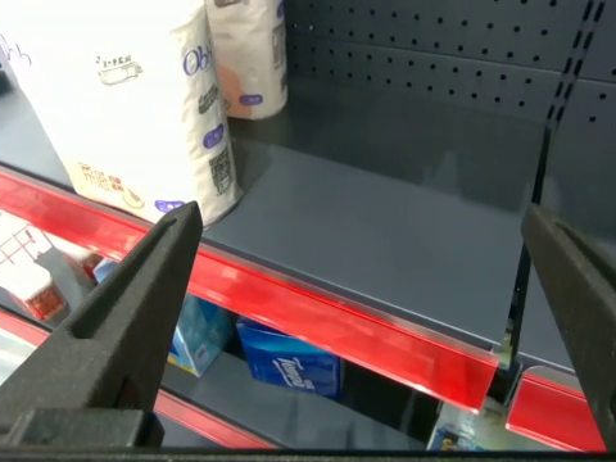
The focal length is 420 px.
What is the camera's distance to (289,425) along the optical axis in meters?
0.578

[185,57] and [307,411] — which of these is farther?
[307,411]

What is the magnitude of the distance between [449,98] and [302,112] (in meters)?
0.171

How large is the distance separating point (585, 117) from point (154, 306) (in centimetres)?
48.2

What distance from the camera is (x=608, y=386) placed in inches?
3.15

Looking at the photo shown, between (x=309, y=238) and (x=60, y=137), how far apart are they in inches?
8.54

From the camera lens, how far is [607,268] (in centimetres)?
9.0

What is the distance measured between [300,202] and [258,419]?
1.229ft

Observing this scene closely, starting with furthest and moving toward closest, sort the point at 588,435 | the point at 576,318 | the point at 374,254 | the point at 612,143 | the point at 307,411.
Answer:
the point at 307,411
the point at 612,143
the point at 374,254
the point at 588,435
the point at 576,318

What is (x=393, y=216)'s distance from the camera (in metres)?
0.349

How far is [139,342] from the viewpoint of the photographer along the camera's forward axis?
0.084m

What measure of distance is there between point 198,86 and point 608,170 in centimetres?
37.3

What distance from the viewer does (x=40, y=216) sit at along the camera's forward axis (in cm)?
44.1

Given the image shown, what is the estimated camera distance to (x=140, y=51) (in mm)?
254

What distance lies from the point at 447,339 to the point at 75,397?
0.796 ft

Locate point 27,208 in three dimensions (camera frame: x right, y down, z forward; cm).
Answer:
(-29.0, -2.3, 44.5)

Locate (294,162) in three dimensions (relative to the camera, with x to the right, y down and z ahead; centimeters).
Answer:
(-1.2, -6.7, 40.8)

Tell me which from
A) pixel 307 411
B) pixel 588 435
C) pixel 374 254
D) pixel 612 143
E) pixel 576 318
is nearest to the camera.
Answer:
pixel 576 318

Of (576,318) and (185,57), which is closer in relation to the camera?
(576,318)

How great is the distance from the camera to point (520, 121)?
1.462ft

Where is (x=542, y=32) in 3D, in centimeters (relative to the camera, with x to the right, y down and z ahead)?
(23.3, -19.7, 40.0)

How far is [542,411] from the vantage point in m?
0.250

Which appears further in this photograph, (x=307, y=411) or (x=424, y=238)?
(x=307, y=411)
